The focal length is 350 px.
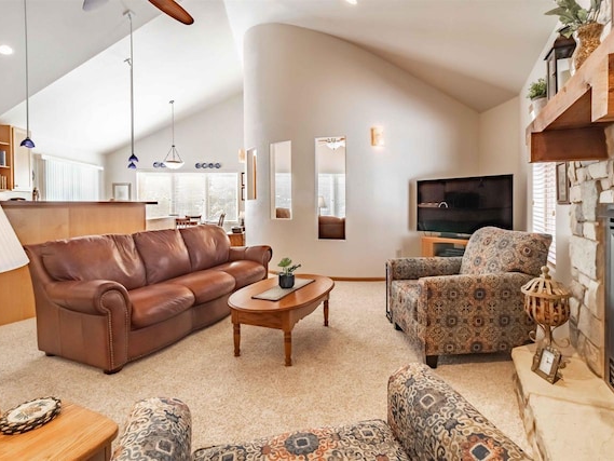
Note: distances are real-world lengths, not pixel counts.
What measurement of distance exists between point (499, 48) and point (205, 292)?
380 centimetres

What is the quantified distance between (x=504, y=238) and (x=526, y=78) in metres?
2.35

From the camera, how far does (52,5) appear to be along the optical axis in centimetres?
424

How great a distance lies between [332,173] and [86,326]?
6.05 meters

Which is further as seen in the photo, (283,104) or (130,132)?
(130,132)

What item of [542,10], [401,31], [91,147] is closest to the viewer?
[542,10]

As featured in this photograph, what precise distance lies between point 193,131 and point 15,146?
4.16m

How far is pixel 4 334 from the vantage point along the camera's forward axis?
332cm

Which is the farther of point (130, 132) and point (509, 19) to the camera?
point (130, 132)

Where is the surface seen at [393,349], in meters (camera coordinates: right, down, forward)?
(0.70, 0.96, 2.80)

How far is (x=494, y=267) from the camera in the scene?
2.56 m

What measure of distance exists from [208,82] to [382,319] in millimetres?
6707

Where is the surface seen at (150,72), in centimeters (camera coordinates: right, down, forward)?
(-283, -286, 640)

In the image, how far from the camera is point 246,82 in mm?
6192

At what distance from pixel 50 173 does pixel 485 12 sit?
8.34 meters

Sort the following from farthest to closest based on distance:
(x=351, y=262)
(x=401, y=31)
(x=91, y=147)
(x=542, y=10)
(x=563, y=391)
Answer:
(x=91, y=147), (x=351, y=262), (x=401, y=31), (x=542, y=10), (x=563, y=391)

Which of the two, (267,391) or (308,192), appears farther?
(308,192)

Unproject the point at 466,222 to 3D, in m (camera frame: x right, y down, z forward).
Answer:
(2.07, -0.10, 4.49)

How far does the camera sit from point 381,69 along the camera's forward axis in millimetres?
5201

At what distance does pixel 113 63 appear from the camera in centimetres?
575

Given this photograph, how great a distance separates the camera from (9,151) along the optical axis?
588 cm

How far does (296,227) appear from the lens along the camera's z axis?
565cm

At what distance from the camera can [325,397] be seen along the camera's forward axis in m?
2.12
